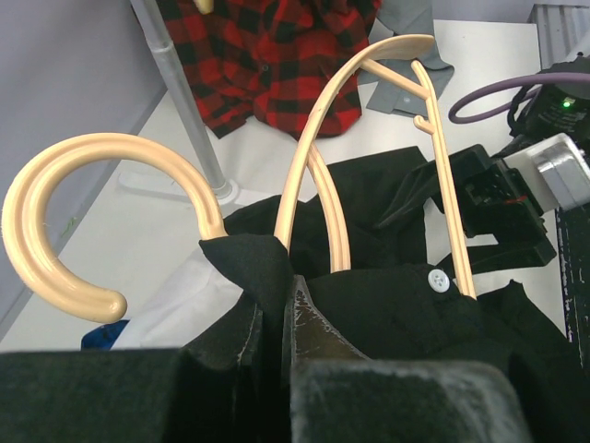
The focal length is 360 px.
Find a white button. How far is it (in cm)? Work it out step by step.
Pixel: (439, 280)
Endpoints: (430, 271), (447, 289)
Size in pixels = √((447 − 430)² + (289 − 271)²) = 25 px
Physical size ≈ 1.2 cm
Depth = focal length × physical size ÷ size in pixels = 360 × 1.2 ÷ 25 = 17.3 cm
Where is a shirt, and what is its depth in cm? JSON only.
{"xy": [387, 314], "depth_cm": 14.6}
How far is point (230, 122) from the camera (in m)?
0.650
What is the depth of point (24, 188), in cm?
10.7
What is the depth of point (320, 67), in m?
0.621
